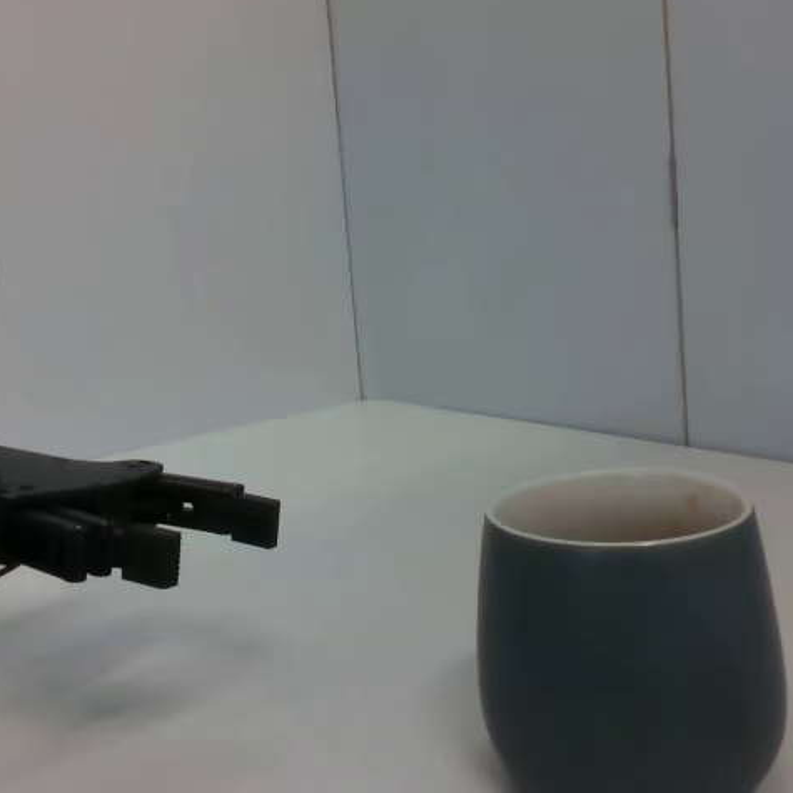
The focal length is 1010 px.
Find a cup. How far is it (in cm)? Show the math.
Position in the image: (631, 663)
Edge pixels: (479, 631), (777, 631)
Apparent span = 777 - 479 = 298 px
Actual span: about 8.6 cm
Depth = focal length * actual span / apparent span = 1010 * 8.6 / 298 = 29.1 cm
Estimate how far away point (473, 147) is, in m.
0.868
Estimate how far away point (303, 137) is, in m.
1.003
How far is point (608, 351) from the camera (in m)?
0.782
